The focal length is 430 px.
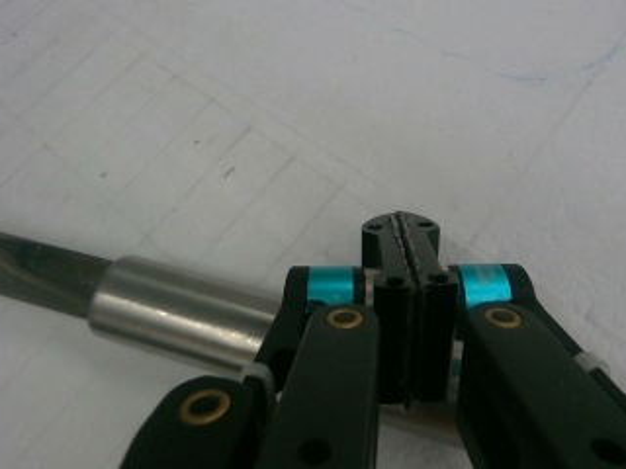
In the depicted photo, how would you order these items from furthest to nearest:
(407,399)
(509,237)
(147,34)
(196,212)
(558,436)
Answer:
(147,34) > (196,212) > (509,237) > (407,399) > (558,436)

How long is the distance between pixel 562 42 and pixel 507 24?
0.018 meters

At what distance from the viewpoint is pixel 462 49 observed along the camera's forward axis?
13.5 cm

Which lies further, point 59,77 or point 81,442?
point 59,77

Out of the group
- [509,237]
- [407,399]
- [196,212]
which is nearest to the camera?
[407,399]

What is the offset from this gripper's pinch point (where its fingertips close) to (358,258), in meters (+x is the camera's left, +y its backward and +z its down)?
(0.006, -0.006, 0.000)

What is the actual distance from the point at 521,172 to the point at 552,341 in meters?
0.069

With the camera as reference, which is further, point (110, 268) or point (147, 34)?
point (147, 34)

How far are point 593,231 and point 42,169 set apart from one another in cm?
17.5

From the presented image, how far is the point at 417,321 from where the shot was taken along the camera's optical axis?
0.075m

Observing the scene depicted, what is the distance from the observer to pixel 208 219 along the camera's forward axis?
133mm

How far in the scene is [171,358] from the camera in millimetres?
116

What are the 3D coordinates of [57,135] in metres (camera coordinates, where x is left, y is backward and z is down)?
(0.090, -0.159, -0.035)

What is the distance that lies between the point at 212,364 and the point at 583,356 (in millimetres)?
71

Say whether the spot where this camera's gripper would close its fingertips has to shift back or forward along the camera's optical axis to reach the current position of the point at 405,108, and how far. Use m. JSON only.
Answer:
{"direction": "forward", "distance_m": 0.021}

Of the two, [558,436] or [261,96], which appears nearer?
[558,436]

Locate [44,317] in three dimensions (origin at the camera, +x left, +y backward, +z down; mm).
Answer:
(79, -133, 25)

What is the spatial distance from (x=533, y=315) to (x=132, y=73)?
15.8 centimetres

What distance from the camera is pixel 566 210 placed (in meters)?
0.109

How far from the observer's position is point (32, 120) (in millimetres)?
164

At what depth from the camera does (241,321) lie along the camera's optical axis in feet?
0.300

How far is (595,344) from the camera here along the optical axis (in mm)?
96

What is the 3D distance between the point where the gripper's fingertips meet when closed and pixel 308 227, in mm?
26

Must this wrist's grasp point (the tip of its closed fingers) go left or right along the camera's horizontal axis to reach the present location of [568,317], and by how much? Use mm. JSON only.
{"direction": "right", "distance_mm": 44}

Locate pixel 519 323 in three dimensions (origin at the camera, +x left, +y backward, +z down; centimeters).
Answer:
(-3.3, -6.5, 1.4)

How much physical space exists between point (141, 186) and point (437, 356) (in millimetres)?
109

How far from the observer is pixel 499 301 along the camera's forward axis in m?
0.076
